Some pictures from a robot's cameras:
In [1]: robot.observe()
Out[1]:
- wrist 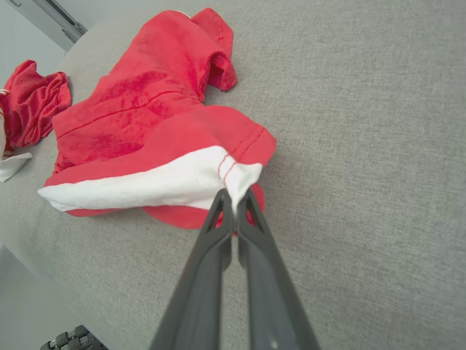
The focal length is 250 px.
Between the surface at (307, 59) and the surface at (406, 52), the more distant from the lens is the surface at (307, 59).
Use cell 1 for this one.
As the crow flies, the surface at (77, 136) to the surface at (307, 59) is 239 mm.
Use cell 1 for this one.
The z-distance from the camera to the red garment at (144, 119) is 233 mm.
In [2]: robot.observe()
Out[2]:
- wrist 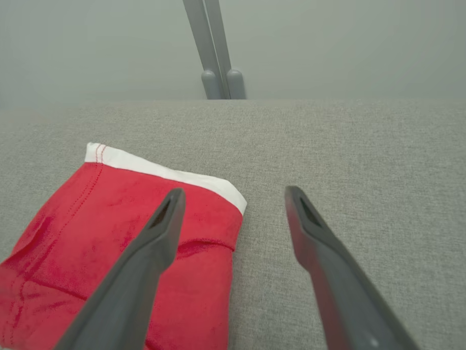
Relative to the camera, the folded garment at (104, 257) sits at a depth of 163 mm.
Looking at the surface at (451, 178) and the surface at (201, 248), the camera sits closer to the surface at (201, 248).
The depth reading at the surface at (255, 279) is 186 mm.
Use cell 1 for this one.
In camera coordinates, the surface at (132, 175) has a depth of 180 mm.
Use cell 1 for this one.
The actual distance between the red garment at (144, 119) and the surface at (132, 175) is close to 75 mm.
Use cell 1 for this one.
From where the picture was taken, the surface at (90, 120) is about 248 mm away.
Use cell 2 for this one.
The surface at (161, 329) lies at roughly 146 mm from the camera.
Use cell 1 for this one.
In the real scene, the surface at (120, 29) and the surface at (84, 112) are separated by 302 mm, point to point.
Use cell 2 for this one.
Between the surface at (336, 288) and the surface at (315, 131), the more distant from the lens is the surface at (315, 131).
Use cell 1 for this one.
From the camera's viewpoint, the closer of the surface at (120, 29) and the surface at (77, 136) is the surface at (77, 136).
